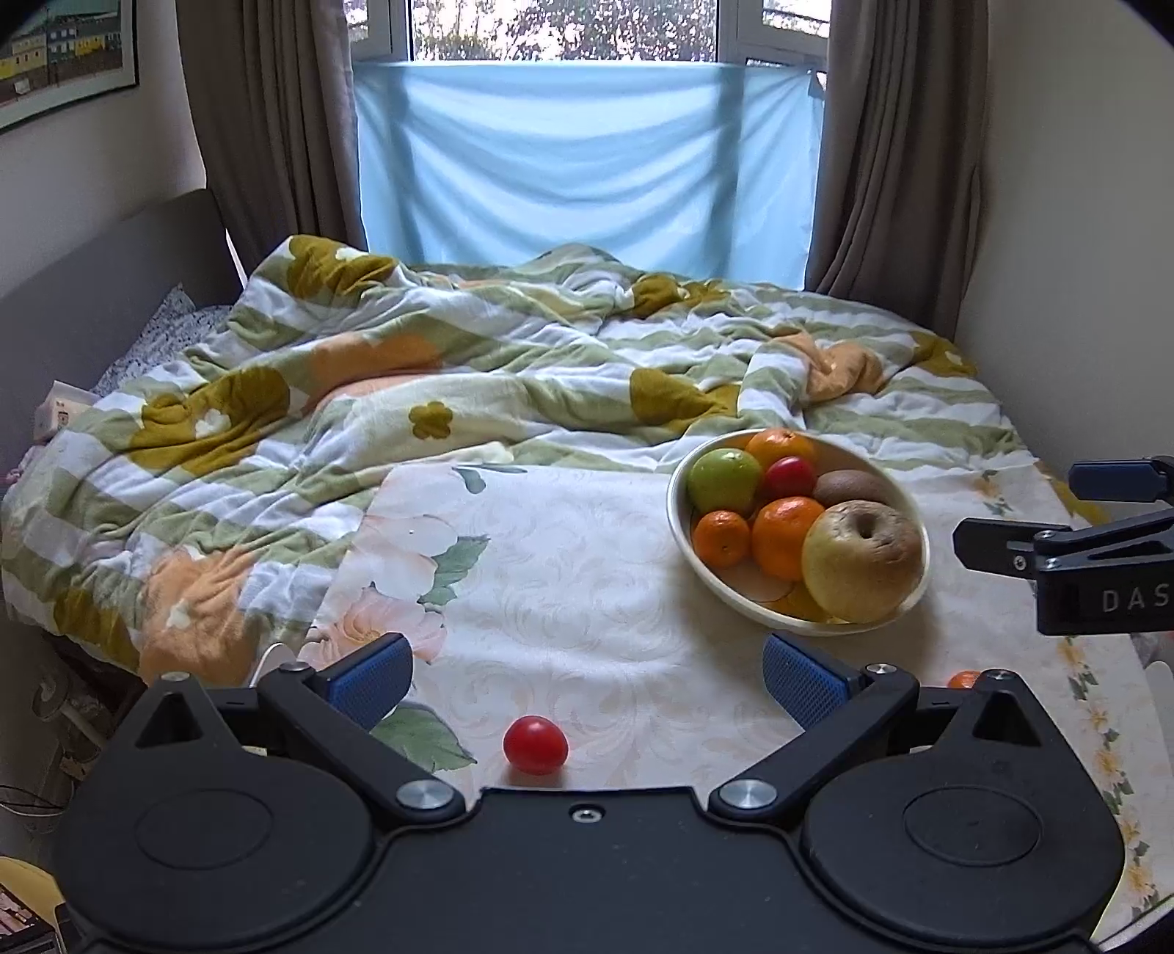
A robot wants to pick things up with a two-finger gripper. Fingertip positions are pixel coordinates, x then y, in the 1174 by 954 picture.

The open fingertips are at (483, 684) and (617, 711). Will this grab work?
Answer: No

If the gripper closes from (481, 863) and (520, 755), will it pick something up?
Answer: No

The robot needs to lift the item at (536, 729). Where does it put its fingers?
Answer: [[486, 760], [585, 741]]

